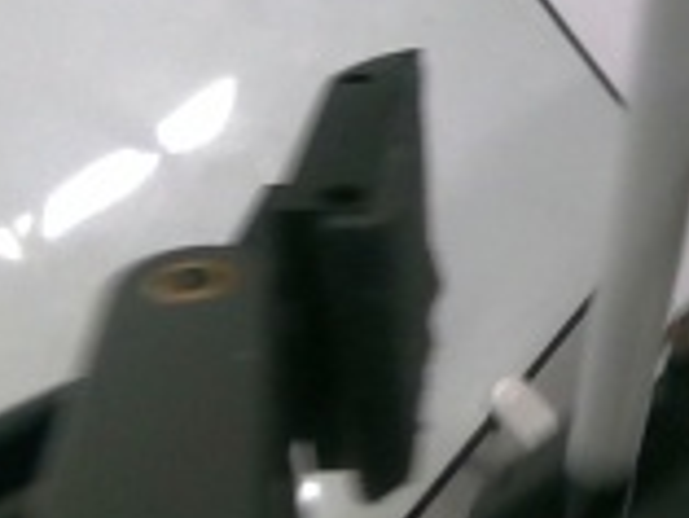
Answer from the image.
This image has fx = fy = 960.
Query: Would you say the spot at (660, 199) lies more than 0.076 m from where the camera is?
Result: yes
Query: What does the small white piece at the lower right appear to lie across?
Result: It appears to lie across a thin black line on the pale surface.
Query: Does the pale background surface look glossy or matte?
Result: Glossy
Query: camera to the surface at (24, 125) distance pls
Result: Roughly 0.224 m from the viewpoint.
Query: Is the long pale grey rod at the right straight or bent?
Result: Straight
